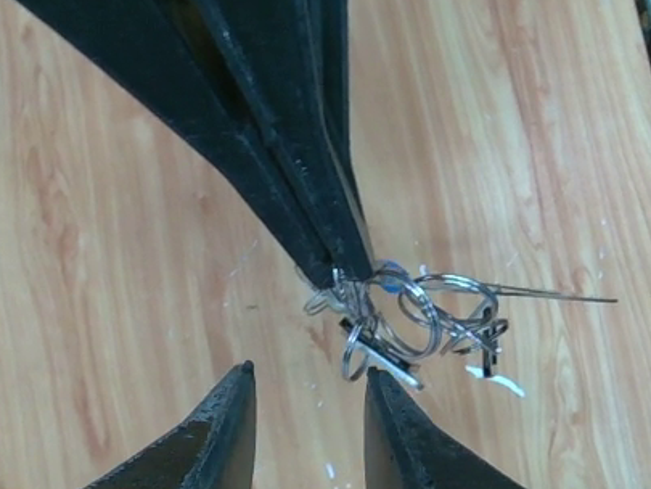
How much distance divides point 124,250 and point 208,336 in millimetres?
81

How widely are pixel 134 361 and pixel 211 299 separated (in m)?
0.07

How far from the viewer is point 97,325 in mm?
442

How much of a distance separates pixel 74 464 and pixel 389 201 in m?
0.26

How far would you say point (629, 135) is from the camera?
1.220 feet

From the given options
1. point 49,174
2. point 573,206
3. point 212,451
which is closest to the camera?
point 212,451

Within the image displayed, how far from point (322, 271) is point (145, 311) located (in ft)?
1.01

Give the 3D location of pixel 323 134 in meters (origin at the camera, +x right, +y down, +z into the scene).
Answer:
(0.000, -0.020, 0.130)

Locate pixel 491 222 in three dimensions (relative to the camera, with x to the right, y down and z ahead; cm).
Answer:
(9.1, -1.1, 38.5)

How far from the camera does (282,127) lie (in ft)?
0.42

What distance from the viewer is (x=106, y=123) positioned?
45.8 centimetres

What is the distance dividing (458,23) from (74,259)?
0.914ft

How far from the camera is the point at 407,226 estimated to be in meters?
0.40

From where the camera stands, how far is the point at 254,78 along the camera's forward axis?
0.12m

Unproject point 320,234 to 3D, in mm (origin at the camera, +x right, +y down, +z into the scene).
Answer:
(-1, -2, 144)

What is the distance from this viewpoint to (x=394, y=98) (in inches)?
16.07

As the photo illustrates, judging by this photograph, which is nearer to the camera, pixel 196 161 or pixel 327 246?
pixel 327 246

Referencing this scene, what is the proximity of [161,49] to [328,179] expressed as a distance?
39 millimetres

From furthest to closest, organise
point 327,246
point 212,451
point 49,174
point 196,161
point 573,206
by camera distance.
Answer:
point 49,174, point 196,161, point 573,206, point 327,246, point 212,451

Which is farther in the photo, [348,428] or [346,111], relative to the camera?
[348,428]

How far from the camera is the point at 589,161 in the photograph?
1.231 ft

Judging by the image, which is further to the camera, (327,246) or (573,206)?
(573,206)

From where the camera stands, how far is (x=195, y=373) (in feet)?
1.38
